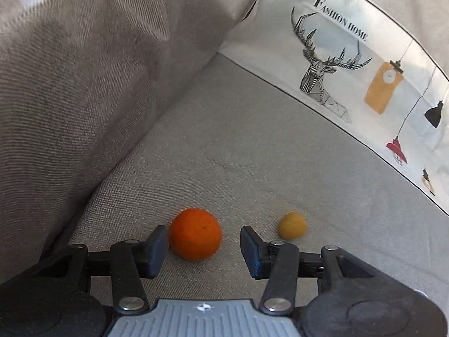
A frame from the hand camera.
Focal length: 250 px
the orange tangerine at (195, 234) how wide
Answer in inches. Number only. -> 1.6
The orange tangerine at (195, 234) or the small yellow fruit at (291, 224), farther from camera? -> small yellow fruit
What's the depth of the grey covered armrest at (62, 82) in this frame, in inches? Number only. -> 3.3
